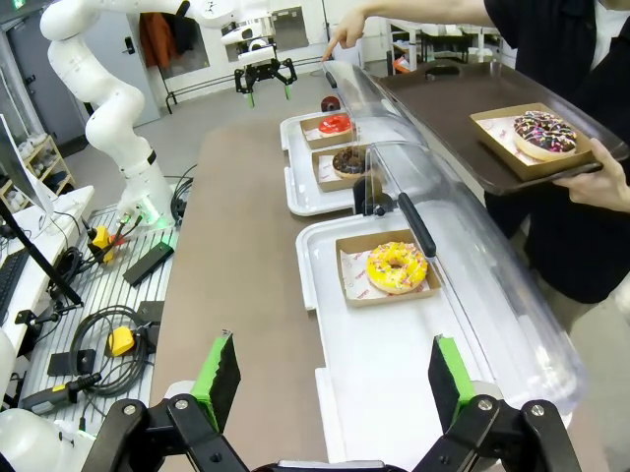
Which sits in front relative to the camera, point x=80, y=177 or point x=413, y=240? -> point x=413, y=240
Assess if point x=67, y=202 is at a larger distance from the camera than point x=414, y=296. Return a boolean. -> True
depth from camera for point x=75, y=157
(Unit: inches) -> 140.8
